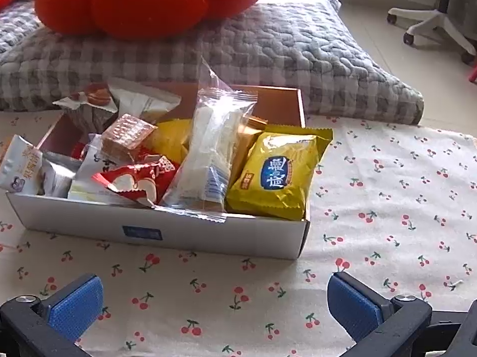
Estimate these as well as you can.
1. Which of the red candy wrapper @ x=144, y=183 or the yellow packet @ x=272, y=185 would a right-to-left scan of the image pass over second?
the red candy wrapper
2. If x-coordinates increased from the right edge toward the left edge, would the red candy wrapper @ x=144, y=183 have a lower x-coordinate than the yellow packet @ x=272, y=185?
no
